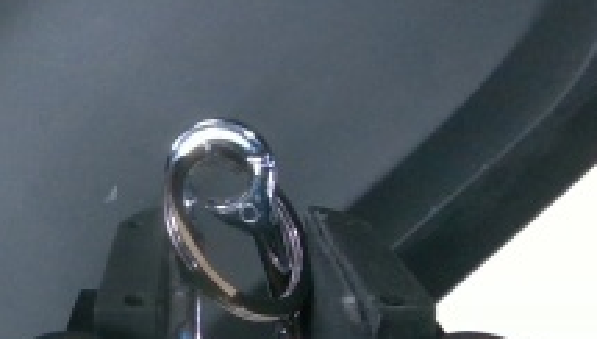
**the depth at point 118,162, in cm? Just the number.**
13.7

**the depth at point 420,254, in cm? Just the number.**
15.5

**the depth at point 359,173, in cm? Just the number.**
15.4

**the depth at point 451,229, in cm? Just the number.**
15.7

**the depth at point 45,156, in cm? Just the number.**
13.2

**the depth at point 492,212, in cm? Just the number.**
15.1

